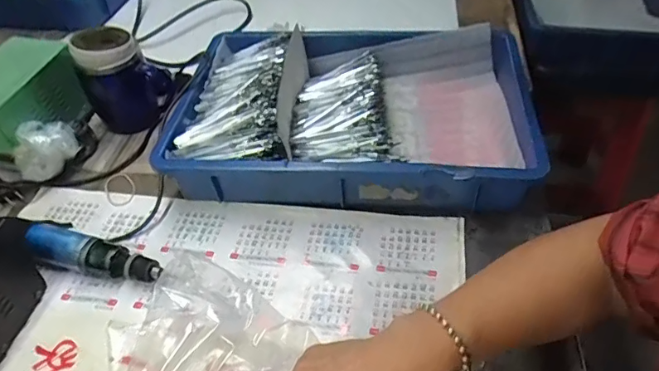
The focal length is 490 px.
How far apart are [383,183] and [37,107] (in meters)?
0.47

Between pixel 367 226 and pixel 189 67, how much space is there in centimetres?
40.3

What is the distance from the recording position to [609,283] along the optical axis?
0.36 meters

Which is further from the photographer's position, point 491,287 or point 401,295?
point 401,295

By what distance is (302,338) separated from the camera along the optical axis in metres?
0.45

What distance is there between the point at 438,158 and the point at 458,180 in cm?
13.6

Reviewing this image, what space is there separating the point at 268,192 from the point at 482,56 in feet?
1.25

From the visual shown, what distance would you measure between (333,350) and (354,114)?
30.2cm

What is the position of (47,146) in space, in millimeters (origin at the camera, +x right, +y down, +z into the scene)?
(-353, -49, 616)

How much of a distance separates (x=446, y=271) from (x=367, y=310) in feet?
0.31

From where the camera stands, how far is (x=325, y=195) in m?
0.56

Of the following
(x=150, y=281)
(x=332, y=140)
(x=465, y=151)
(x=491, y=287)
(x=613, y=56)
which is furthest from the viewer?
(x=613, y=56)

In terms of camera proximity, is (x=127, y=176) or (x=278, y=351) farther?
(x=127, y=176)

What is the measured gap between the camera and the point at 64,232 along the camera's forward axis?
1.769ft

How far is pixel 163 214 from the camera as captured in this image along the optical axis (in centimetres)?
59.5

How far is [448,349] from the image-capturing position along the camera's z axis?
0.34 m

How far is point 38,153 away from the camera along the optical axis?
61.7cm

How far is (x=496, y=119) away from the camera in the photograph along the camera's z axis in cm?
63.0

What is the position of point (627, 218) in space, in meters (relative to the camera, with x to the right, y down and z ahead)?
(0.218, 0.024, 0.352)

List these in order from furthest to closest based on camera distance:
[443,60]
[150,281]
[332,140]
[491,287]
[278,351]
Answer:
[443,60]
[332,140]
[150,281]
[278,351]
[491,287]

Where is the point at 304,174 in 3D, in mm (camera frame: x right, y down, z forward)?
(-27, -12, 529)

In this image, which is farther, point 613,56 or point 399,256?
point 613,56

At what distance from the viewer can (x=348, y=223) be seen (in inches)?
22.13
